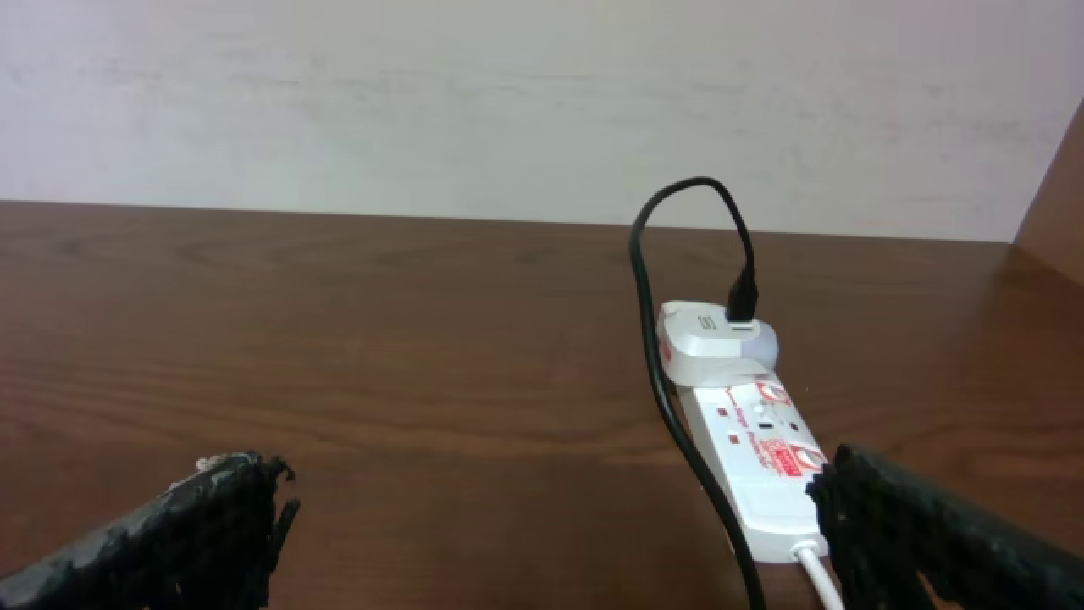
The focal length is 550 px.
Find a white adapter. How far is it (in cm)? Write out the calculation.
Position in the image: (754, 441)
Opposite edges: (700, 304), (799, 549)
Span in pixels = sqrt((799 - 700)^2 + (549 - 304)^2) = 264 px
Actual span: about 15.0 cm
Depth = focal length * actual span / span in pixels = 550 * 15.0 / 264 = 31.2 cm
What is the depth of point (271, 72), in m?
0.54
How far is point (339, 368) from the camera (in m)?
0.38
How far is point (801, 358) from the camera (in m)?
0.41
